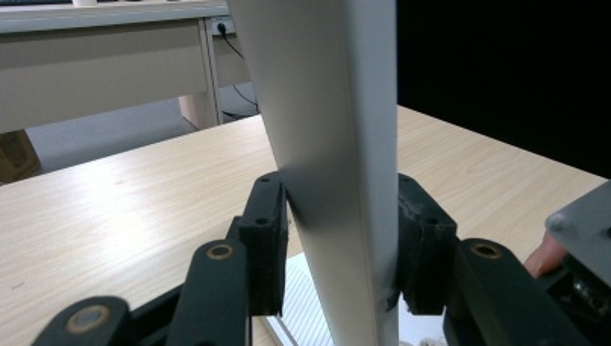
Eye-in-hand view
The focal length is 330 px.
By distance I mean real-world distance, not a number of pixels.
Question: What distance is there between the spot at pixel (495, 251) and the spot at pixel (114, 157)? No need to be exact.
Answer: 52 centimeters

Question: Which one is deeper in the image, the spot at pixel (38, 220) or the spot at pixel (514, 147)?
Answer: the spot at pixel (514, 147)

Question: Quick one: the spot at pixel (513, 207) nearer the lens than the spot at pixel (495, 251)?
Answer: no

Question: Where along the depth axis is the spot at pixel (114, 157), counting from the camera? No need to be exact.
Answer: 48 centimeters

